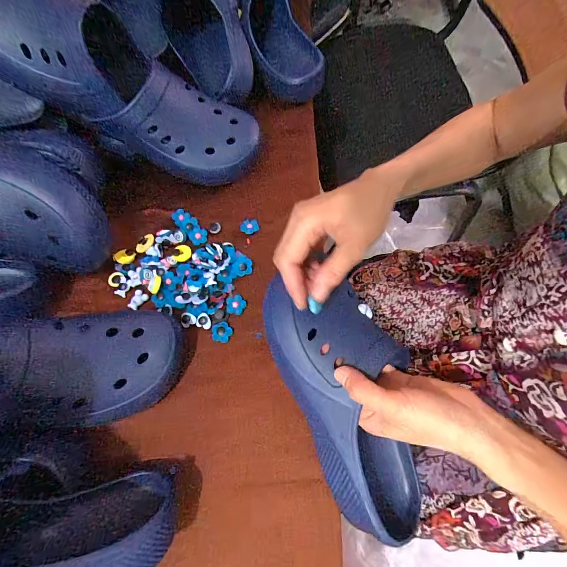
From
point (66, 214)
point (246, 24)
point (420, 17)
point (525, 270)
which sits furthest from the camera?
point (420, 17)

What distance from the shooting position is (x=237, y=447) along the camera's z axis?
1.153 feet

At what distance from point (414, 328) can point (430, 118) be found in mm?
930

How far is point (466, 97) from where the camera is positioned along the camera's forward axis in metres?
1.031

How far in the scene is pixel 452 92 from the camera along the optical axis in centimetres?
100.8

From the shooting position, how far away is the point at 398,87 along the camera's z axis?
934mm

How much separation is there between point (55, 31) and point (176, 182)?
0.623ft

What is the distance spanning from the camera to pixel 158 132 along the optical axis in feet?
1.289

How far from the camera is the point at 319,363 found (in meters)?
0.287

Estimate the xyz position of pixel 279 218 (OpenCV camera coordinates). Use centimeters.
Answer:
(-0.6, -9.0, 43.9)

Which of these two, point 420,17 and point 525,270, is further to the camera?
point 420,17

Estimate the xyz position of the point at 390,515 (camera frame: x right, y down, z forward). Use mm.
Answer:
(96, 208, 284)

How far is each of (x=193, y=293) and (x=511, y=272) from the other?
0.347 m

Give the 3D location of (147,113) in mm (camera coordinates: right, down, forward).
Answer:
(-162, -203, 378)

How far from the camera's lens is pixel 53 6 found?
33.1 cm

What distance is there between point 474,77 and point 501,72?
125 millimetres

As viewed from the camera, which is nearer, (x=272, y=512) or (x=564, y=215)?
(x=564, y=215)

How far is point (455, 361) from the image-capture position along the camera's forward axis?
38.2 cm

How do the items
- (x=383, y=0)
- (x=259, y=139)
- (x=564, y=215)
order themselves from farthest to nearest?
(x=383, y=0)
(x=259, y=139)
(x=564, y=215)

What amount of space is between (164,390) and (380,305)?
1.039 feet

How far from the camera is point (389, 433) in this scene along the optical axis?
0.252 meters

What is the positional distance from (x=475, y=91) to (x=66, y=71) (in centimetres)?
184.7

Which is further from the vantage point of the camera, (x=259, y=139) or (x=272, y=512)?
(x=259, y=139)
